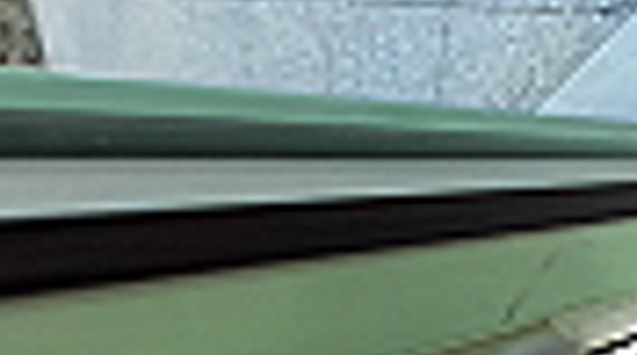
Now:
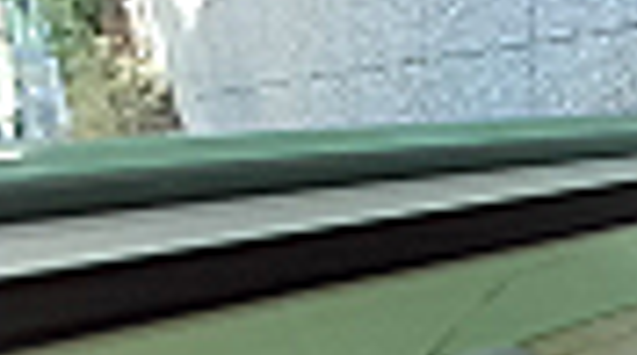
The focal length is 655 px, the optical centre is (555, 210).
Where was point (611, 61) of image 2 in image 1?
[527, 39]
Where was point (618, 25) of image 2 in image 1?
[540, 5]
